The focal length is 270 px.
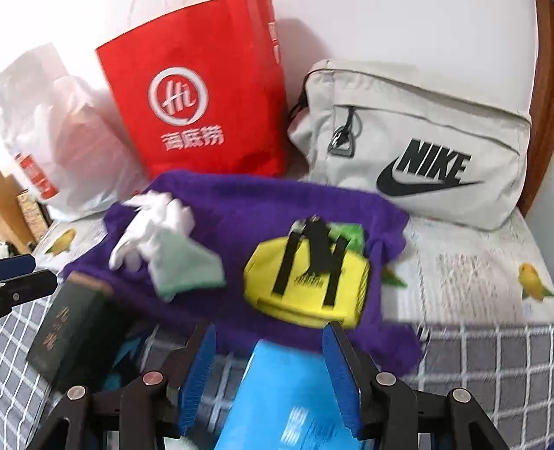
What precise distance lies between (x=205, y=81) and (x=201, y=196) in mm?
165

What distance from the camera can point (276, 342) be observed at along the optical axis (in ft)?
0.688

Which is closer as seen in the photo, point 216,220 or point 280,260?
point 280,260

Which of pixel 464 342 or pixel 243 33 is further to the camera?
pixel 243 33

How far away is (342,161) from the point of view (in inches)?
12.12

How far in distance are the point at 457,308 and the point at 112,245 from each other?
0.408 meters

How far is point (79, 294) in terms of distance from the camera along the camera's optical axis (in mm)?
207

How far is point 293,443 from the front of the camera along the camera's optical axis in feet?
0.372

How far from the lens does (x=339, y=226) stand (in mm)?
282

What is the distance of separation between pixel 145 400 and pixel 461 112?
37.8 cm

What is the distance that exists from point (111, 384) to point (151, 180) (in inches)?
13.21

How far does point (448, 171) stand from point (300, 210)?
19.1 cm

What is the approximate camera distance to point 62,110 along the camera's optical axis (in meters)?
0.276

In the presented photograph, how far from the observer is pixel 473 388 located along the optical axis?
0.495 ft

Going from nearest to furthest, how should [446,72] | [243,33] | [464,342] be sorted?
[464,342], [243,33], [446,72]

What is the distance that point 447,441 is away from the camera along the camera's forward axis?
43mm

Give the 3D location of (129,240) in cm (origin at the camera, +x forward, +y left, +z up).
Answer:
(25.1, 15.5, -1.3)

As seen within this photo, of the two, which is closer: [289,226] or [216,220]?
[289,226]

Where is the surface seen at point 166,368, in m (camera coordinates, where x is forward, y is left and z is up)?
(0.072, 0.036, -0.046)

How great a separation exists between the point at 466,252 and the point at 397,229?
4.03 inches

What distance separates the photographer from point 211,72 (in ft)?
0.907

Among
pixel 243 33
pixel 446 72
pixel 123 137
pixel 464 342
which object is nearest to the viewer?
pixel 464 342

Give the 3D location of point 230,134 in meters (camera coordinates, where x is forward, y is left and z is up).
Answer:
(0.335, 0.059, 0.120)
